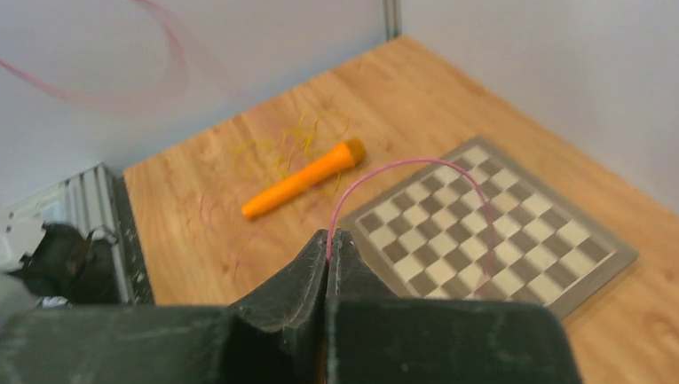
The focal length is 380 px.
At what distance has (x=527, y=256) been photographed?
0.500 m

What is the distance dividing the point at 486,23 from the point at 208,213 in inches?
23.43

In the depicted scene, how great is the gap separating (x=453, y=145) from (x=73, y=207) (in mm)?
729

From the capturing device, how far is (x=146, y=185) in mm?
745

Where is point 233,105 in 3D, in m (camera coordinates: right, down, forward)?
(-0.238, -0.197, 0.864)

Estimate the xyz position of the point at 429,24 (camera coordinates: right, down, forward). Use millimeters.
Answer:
(193, -360, 813)

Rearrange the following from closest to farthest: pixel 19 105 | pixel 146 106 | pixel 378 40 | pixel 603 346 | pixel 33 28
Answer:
1. pixel 603 346
2. pixel 33 28
3. pixel 19 105
4. pixel 146 106
5. pixel 378 40

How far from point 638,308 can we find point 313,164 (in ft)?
1.622

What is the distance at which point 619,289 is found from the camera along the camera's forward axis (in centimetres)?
47.7

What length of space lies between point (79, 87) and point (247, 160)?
32.3cm

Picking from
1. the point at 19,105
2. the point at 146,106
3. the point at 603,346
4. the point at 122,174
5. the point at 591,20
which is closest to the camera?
the point at 603,346

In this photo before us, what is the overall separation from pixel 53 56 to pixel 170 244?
37.3 cm

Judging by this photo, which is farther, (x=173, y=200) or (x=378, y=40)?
(x=378, y=40)

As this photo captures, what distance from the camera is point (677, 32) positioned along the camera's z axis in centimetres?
42.0

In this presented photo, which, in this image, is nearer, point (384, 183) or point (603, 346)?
point (603, 346)

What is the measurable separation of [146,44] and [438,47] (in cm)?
58.5

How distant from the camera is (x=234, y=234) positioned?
637 mm

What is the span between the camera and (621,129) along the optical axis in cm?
53.5

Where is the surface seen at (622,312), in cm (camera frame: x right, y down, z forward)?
(35.0, 14.9, 46.0)

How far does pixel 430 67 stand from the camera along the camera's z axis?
0.818m

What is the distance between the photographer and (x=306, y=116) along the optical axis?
2.591 feet

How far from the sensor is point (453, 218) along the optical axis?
0.554 metres
